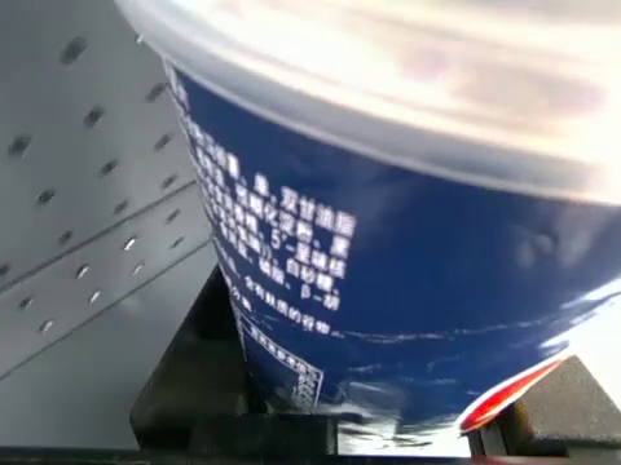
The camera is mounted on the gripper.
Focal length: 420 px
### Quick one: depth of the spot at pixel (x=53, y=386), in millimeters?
~190 mm

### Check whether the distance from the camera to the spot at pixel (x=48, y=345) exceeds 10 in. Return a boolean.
False

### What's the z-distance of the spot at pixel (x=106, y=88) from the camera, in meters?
~0.139 m

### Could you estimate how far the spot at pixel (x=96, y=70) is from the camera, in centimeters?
~13.2 cm

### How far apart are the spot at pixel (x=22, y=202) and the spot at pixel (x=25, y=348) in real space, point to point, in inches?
~3.2 in

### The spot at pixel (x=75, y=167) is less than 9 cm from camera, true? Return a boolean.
False

